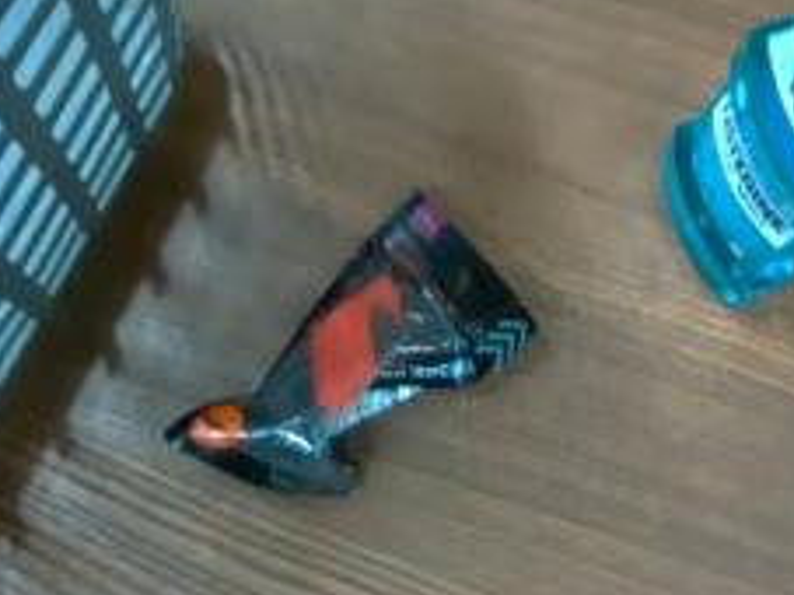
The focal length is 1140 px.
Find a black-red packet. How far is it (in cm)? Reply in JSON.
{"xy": [421, 320], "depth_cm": 45.4}
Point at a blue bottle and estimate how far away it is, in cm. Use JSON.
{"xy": [778, 159], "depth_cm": 37.6}
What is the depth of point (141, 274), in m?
0.47
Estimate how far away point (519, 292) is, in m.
0.48
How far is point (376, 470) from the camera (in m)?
0.45
